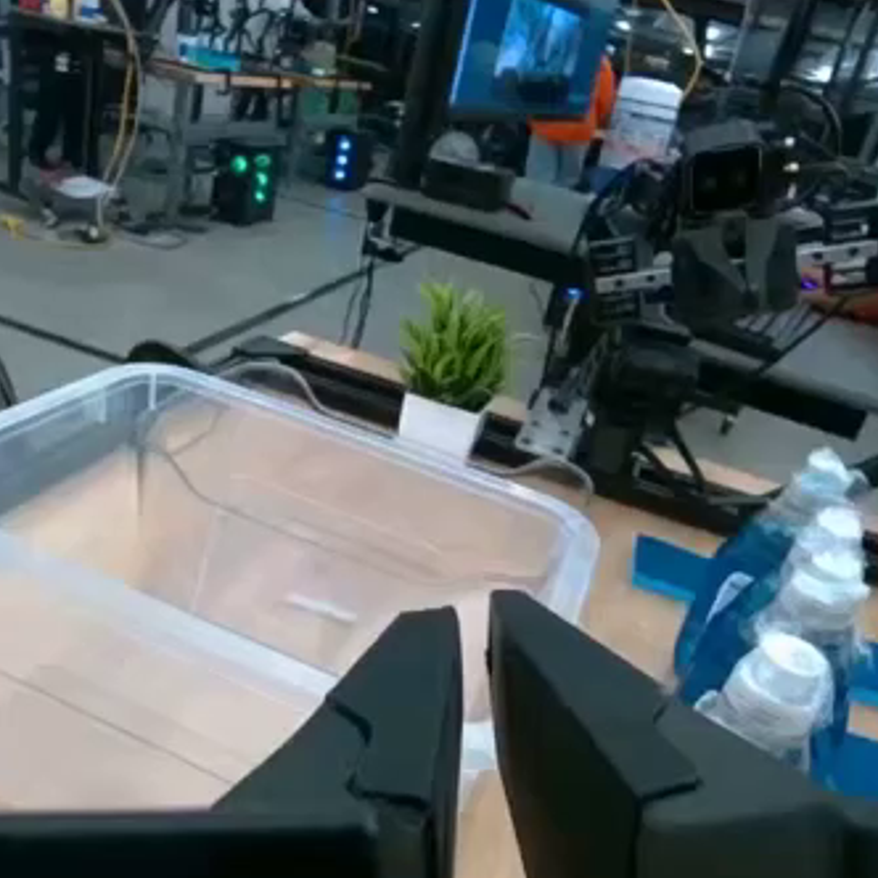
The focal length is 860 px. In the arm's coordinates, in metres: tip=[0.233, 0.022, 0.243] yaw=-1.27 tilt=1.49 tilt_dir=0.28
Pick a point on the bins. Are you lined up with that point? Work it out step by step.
Bins: pixel (226, 517)
Where the gripper would land if it went straight down: below the picture
Error right in the picture: about -0.062 m
Error up in the picture: about 0.341 m
Picture right, in the arm's axes = (cos(yaw), sin(yaw)) = (cos(-1.27), sin(-1.27)) = (0.296, -0.955)
Picture up, in the arm's axes = (-sin(yaw), cos(yaw)) = (0.955, 0.296)
Move = error right * picture right + error up * picture up = -0.062 * (0.296, -0.955) + 0.341 * (0.955, 0.296) = (0.307, 0.160) m
Goal = tip + move = (0.233, 0.022) + (0.307, 0.160) = (0.540, 0.182) m
Length of the move = sqrt(0.307^2 + 0.160^2) = 0.346 m
Lined up (within 0.02 m)? 0.346 >= 0.02, so no
